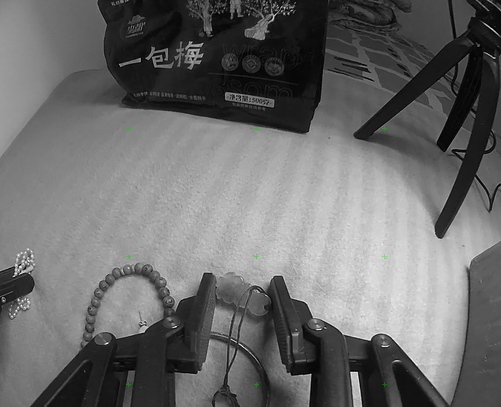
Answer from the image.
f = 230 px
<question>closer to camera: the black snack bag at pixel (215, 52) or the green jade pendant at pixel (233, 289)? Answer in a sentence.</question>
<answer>Looking at the black snack bag at pixel (215, 52) and the green jade pendant at pixel (233, 289), what sits nearer the lens is the green jade pendant.</answer>
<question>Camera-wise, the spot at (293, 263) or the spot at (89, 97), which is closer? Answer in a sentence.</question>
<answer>Of the spot at (293, 263) and the spot at (89, 97), nearest the camera position is the spot at (293, 263).</answer>
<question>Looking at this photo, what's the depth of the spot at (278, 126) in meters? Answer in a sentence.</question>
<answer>The spot at (278, 126) has a depth from the camera of 0.201 m.</answer>
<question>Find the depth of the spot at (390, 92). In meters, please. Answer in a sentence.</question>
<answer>The distance from the camera to the spot at (390, 92) comes out to 0.258 m.</answer>
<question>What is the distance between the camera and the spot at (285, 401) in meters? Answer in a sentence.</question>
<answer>The distance from the camera to the spot at (285, 401) is 0.086 m.</answer>
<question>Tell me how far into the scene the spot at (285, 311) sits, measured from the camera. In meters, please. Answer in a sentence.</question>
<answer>The z-distance from the camera to the spot at (285, 311) is 0.087 m.</answer>
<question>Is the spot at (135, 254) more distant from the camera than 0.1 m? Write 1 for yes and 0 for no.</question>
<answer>1</answer>
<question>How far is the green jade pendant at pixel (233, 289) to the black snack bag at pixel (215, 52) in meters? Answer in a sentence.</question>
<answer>A straight line from the green jade pendant at pixel (233, 289) to the black snack bag at pixel (215, 52) would be 0.194 m long.</answer>
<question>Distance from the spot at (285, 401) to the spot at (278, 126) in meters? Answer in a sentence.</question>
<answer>Measured point to point, the spot at (278, 126) and the spot at (285, 401) are 0.210 m apart.</answer>
